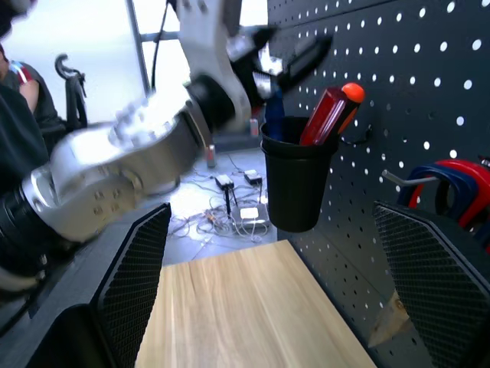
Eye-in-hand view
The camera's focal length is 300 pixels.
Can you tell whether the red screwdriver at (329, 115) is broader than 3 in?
no
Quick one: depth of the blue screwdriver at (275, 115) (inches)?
11.3 in
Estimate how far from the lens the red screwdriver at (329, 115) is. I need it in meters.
0.261 m
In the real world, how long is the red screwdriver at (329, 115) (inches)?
2.4 in
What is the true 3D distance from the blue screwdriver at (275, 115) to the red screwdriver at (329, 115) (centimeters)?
5.2 cm
